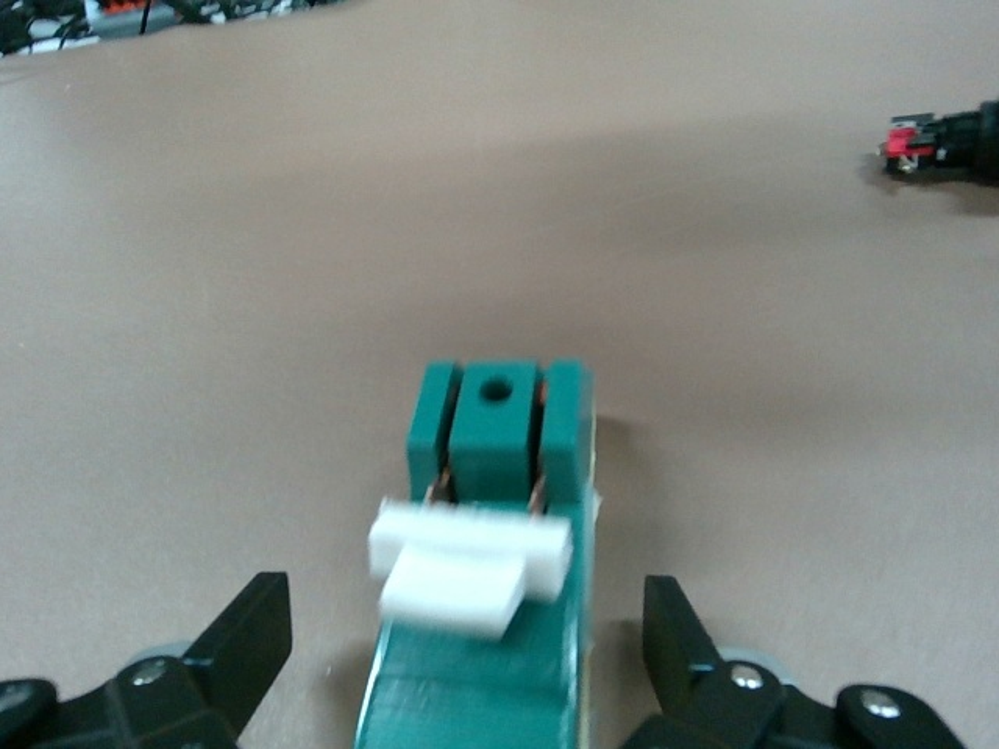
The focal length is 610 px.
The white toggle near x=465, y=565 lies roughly 54mm from the fingertips.
